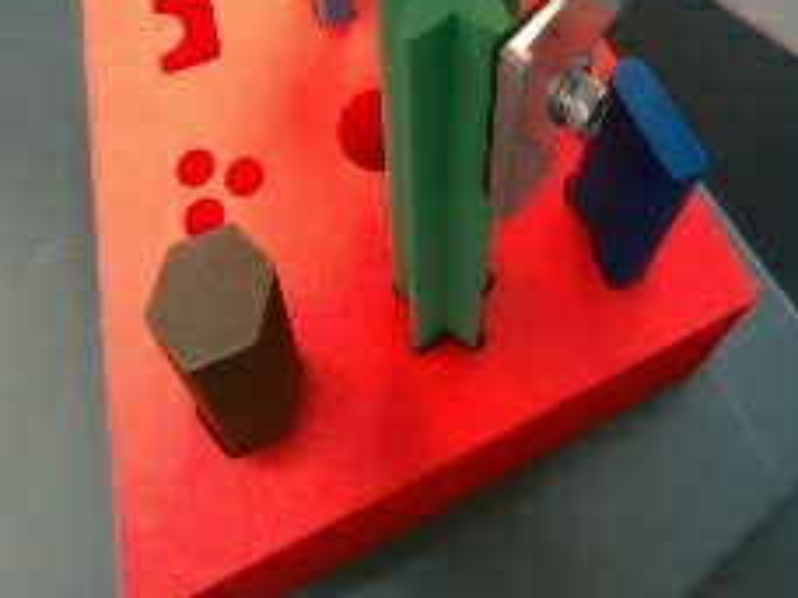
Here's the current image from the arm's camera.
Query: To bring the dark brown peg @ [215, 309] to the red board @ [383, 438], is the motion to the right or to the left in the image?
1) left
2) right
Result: 2
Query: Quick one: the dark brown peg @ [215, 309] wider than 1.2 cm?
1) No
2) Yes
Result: 2
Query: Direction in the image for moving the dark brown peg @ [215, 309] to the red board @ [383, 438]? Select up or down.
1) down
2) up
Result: 1
